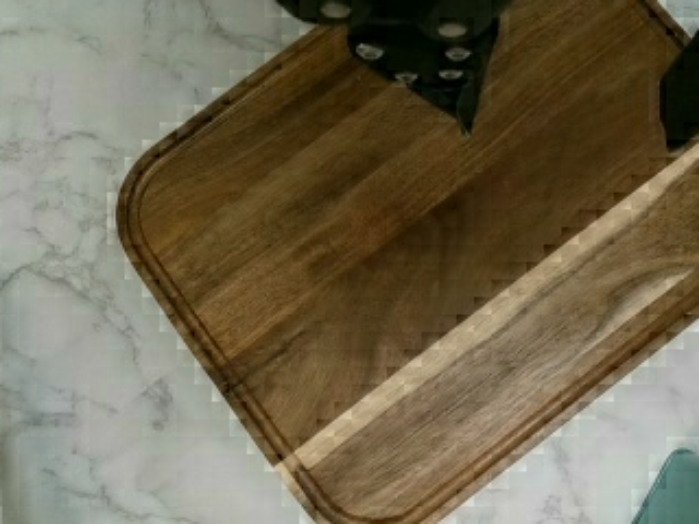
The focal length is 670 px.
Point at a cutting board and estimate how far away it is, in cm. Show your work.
Location: (416, 278)
Opposite edges: (221, 391), (682, 34)
Apparent span = sqrt((682 - 221)^2 + (391 - 34)^2) = 583 px
Actual span: about 38.8 cm
Depth = focal length * actual span / apparent span = 670 * 38.8 / 583 = 44.6 cm
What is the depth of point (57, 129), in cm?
47.1
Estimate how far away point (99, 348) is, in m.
0.456
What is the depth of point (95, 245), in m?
0.463
